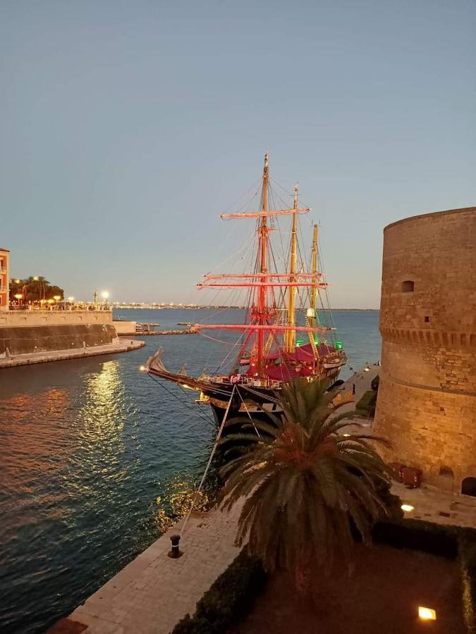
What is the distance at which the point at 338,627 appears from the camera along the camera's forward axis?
8.30 meters

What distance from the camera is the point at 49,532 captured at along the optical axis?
1384cm

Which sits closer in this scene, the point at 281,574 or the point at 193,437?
the point at 281,574

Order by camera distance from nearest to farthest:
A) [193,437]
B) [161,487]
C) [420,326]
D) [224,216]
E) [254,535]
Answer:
1. [254,535]
2. [420,326]
3. [161,487]
4. [193,437]
5. [224,216]

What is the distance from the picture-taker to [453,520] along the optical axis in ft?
39.7

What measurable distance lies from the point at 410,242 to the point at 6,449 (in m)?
20.6

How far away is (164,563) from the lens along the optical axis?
1048 cm

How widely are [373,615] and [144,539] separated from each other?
7.53 meters

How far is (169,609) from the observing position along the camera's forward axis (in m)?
8.80

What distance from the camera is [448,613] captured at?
874cm

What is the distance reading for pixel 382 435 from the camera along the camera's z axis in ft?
54.0

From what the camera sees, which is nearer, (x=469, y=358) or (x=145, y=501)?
(x=469, y=358)

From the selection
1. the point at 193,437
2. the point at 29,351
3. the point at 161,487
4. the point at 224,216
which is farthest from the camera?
the point at 29,351

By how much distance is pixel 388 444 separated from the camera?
36.5 feet

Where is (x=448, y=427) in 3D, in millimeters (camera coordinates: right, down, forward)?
(7010, 3705, 14078)

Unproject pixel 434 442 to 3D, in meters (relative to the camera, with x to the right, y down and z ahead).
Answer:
(6.67, 4.29, 14.37)

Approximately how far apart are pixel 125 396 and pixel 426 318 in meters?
26.7

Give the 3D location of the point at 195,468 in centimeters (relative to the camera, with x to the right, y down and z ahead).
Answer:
(-198, 711, 1975)

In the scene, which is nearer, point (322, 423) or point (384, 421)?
point (322, 423)

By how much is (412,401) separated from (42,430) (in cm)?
1985

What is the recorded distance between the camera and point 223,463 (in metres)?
20.9

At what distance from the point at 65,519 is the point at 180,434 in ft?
35.4

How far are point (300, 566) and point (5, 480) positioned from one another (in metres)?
14.0
